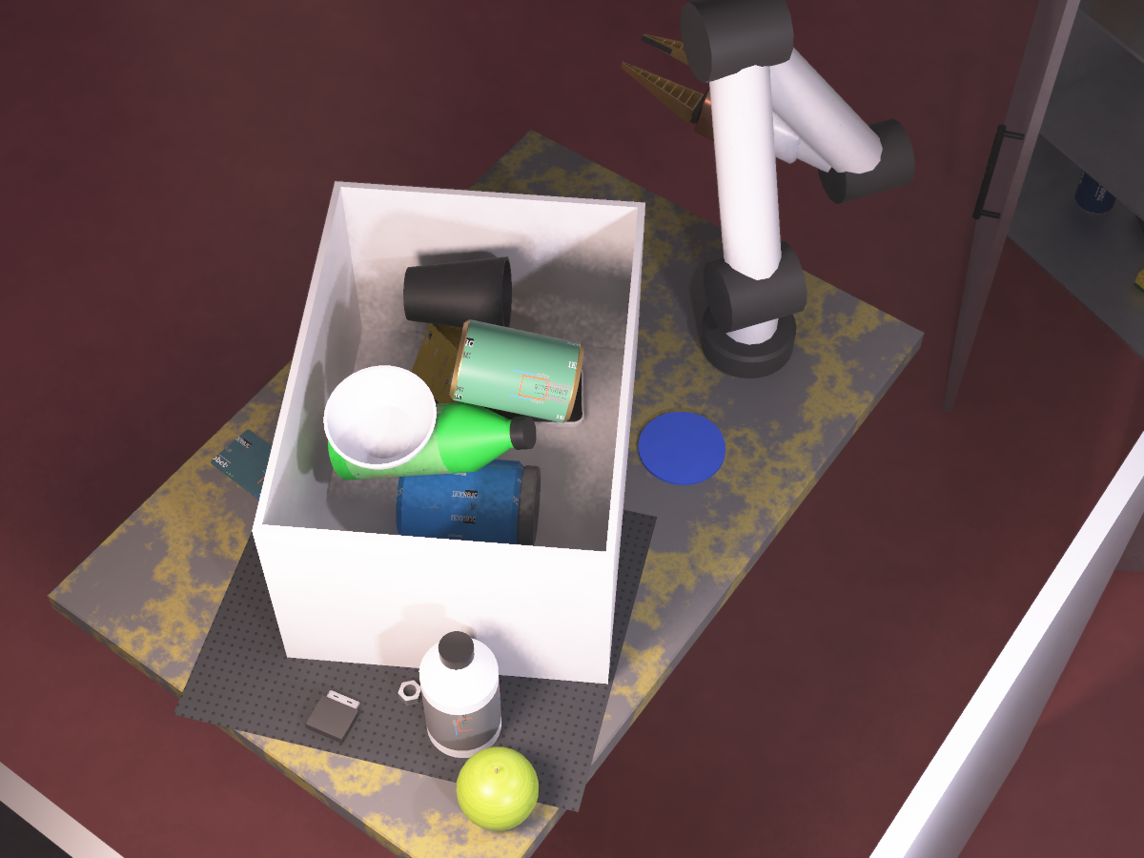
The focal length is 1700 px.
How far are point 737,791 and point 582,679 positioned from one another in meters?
0.786

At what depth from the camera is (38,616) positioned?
2430mm

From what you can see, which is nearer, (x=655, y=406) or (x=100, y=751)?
(x=655, y=406)

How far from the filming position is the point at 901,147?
1827 millimetres

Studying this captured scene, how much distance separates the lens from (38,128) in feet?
9.860

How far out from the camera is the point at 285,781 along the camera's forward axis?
228.3 cm

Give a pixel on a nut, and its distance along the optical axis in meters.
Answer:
(409, 686), 1.559 meters

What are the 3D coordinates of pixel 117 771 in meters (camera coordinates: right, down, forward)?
(-0.613, 0.462, 2.290)

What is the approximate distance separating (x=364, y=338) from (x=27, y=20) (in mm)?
1720

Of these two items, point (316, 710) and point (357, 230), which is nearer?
point (316, 710)

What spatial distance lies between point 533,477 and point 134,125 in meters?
1.695

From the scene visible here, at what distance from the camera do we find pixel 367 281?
174.4 centimetres

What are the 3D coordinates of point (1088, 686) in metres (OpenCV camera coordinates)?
(0.721, 0.360, 2.371)

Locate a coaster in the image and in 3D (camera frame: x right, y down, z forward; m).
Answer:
(682, 448), at (0.112, 0.020, 1.719)

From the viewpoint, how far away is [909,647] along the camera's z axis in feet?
7.892

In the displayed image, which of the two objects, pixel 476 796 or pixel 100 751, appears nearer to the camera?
pixel 476 796

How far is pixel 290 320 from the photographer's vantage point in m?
2.750

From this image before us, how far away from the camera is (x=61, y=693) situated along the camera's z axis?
235.8cm

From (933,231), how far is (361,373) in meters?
1.590
